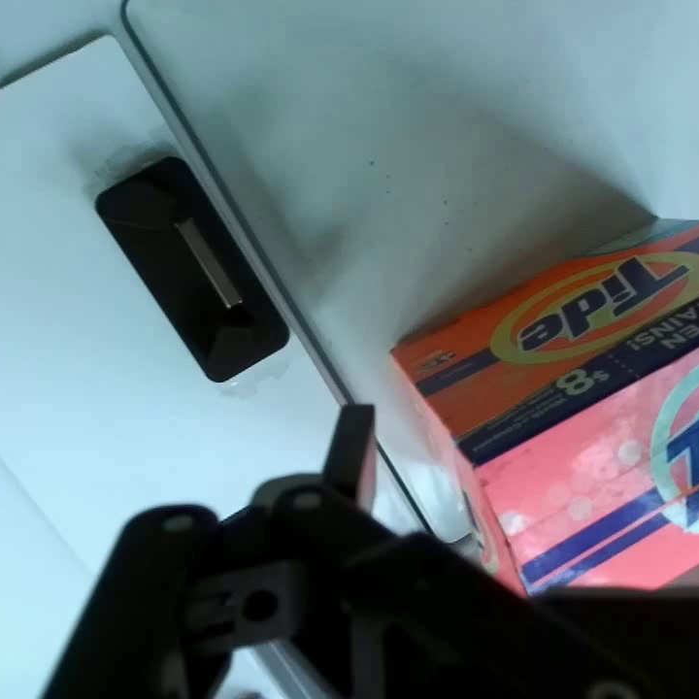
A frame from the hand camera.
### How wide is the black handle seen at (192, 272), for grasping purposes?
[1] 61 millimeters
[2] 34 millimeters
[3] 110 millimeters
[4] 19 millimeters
1

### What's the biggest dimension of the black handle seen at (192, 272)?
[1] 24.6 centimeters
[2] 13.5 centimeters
2

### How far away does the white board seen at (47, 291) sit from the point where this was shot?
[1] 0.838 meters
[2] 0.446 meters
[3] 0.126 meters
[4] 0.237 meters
2

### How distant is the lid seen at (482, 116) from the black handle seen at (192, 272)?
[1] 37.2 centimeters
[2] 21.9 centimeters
2

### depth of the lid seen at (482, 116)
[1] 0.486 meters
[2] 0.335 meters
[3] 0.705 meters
1

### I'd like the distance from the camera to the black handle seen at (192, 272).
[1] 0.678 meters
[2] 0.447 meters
2

